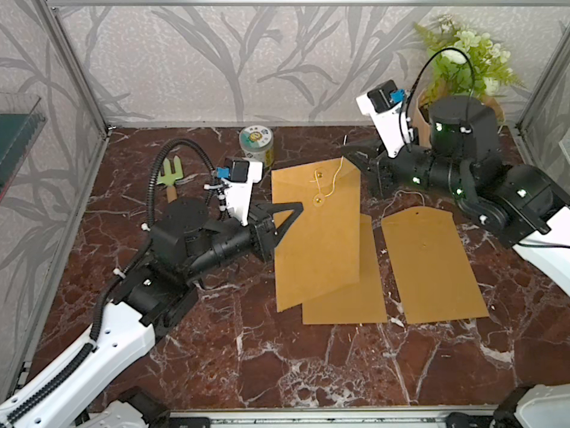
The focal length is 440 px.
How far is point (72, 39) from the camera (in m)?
1.046
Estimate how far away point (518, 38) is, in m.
1.070
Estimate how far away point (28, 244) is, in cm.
94.7
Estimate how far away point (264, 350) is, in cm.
85.1
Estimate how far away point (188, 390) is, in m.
0.808
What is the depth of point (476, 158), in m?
0.482
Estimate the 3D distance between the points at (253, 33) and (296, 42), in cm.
10.5
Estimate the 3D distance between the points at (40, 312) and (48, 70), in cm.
53.8
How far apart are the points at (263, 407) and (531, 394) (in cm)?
43.7
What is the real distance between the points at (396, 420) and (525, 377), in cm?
25.8
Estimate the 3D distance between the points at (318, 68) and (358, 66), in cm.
10.4
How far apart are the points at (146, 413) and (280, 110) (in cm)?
79.7
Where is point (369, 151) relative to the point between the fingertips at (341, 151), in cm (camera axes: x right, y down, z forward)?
3.0, 0.2, -7.0
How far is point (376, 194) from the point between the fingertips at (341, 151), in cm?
10.6
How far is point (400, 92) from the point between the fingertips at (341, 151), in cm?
15.4
